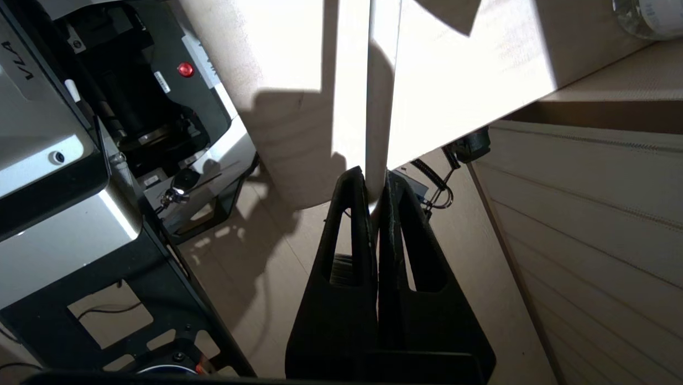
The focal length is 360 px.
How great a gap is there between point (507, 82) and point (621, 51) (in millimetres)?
86

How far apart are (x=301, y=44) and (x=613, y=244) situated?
2.129ft

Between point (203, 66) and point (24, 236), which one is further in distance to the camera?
point (203, 66)

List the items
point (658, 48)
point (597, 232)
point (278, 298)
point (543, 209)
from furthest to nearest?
point (278, 298)
point (543, 209)
point (597, 232)
point (658, 48)

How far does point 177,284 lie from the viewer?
0.343 meters

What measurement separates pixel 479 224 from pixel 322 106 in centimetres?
97.5

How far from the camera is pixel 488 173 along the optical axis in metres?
0.940

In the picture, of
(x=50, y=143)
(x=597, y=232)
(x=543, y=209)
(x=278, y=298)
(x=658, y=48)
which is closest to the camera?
(x=658, y=48)

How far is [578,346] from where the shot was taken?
0.987 meters

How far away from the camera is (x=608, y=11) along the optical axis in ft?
0.789

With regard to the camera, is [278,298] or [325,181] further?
[278,298]

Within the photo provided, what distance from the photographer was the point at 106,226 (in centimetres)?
31.0

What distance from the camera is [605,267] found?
2.171 ft

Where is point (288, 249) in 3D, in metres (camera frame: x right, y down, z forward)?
(-0.142, 0.150, 0.963)

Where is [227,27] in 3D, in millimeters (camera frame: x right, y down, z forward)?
(-67, -96, 208)

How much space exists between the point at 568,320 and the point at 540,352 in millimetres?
333

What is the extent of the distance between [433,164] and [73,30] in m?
0.868

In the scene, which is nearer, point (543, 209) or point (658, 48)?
point (658, 48)

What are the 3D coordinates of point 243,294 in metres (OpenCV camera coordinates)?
(-0.271, 0.276, 0.982)

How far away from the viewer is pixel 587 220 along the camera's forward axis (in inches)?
25.05

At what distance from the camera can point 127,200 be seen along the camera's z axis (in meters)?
0.321

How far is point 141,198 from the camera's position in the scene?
35.3 centimetres

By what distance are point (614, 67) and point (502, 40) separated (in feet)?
0.262
